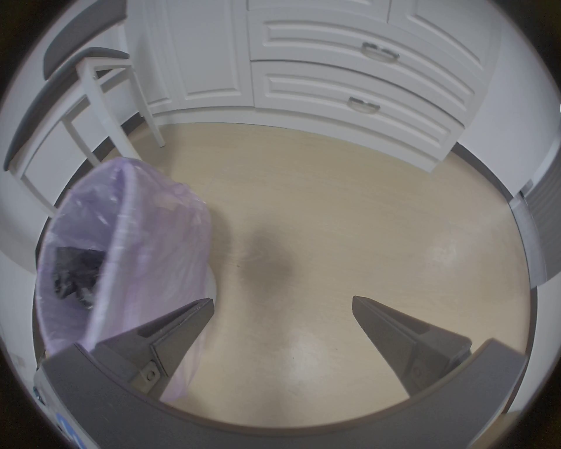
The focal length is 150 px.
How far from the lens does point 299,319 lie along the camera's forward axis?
250 mm

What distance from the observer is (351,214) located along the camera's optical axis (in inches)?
14.24

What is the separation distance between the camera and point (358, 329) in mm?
237

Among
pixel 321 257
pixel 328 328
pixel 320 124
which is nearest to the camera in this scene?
pixel 328 328

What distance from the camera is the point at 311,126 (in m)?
0.53

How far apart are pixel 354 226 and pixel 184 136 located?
0.78 m

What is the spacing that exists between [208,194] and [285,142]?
334mm

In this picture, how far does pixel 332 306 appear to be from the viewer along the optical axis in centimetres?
26.1

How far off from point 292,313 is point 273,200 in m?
0.26

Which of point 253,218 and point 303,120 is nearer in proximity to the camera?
point 253,218

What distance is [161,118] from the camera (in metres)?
0.62

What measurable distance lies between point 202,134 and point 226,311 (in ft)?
2.23

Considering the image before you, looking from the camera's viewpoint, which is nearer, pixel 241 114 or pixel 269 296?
pixel 269 296

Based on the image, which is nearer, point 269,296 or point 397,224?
point 269,296

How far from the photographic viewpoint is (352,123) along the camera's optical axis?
45.9cm

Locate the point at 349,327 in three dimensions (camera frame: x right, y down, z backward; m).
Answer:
(0.133, 0.195, -0.240)

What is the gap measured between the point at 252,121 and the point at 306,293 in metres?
0.67

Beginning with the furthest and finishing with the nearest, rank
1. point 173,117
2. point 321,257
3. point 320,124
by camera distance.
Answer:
point 173,117 > point 320,124 > point 321,257

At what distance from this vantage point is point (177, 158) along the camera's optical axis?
479mm

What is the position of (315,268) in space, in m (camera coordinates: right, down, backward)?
(0.072, 0.088, -0.298)

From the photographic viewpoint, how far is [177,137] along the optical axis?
0.56 metres

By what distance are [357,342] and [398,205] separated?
1.256ft

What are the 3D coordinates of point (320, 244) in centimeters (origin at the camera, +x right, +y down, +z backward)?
(8.8, 4.2, -32.4)
